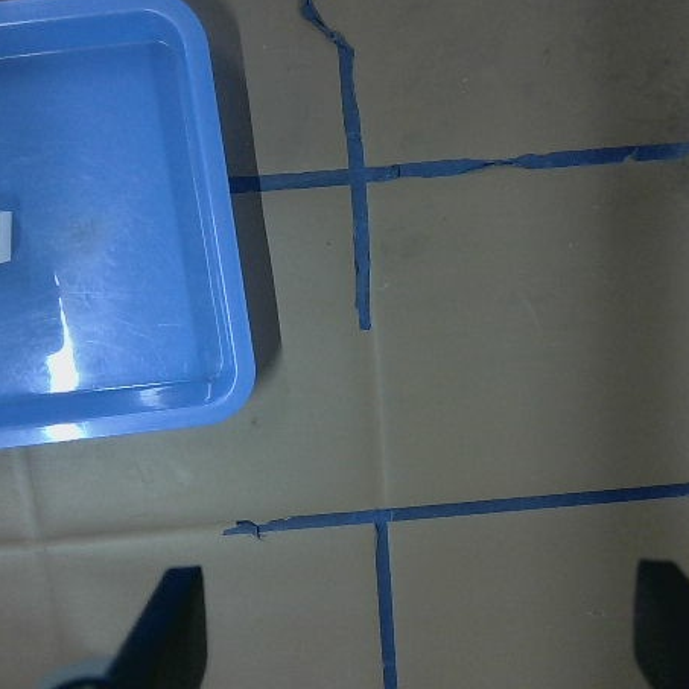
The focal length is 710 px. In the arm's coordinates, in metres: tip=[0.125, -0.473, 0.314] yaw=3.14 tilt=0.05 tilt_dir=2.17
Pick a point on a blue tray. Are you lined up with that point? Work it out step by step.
Blue tray: pixel (64, 111)
Spot straight below the gripper: (367, 336)
Offset right in the picture ≈ -0.186 m
Offset up in the picture ≈ 0.150 m
Picture right, in the arm's axes = (cos(yaw), sin(yaw)) = (cos(3.14), sin(3.14)) = (-1.000, 0.002)
Picture up, in the arm's axes = (-sin(yaw), cos(yaw)) = (-0.002, -1.000)
Move = offset right * picture right + offset up * picture up = -0.186 * (-1.000, 0.002) + 0.150 * (-0.002, -1.000) = (0.186, -0.150) m
Target = tip + move = (0.125, -0.473) + (0.186, -0.150) = (0.311, -0.623) m
Distance to move = sqrt(0.186^2 + (-0.150)^2) = 0.239 m
Lined up (within 0.02 m)? 0.239 >= 0.02, so no
